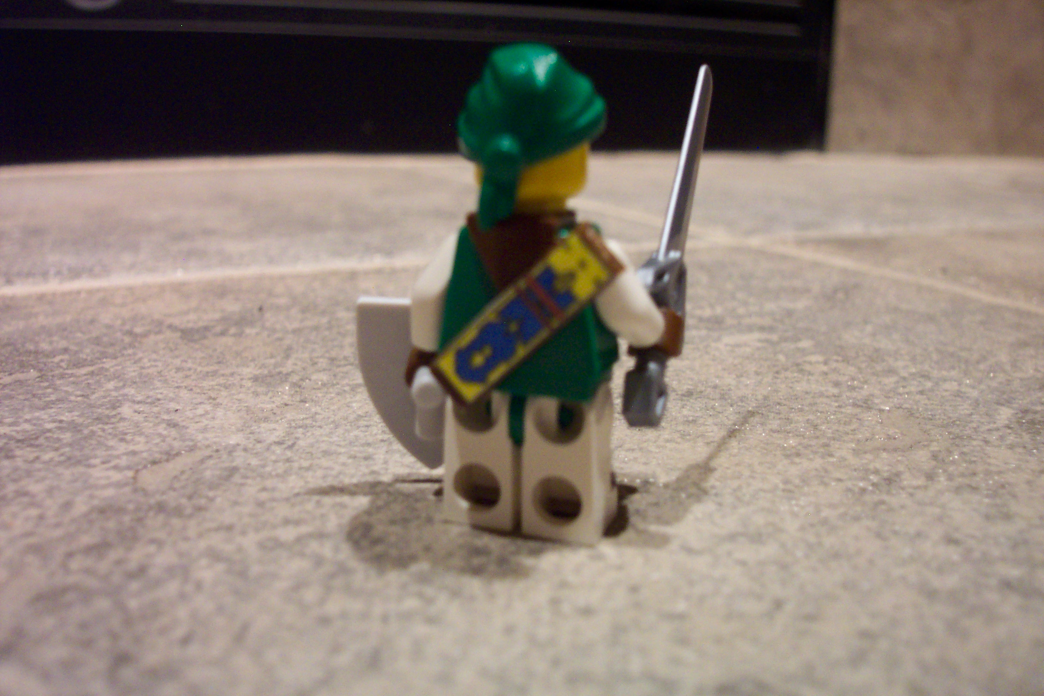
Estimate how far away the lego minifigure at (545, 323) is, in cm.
9.6
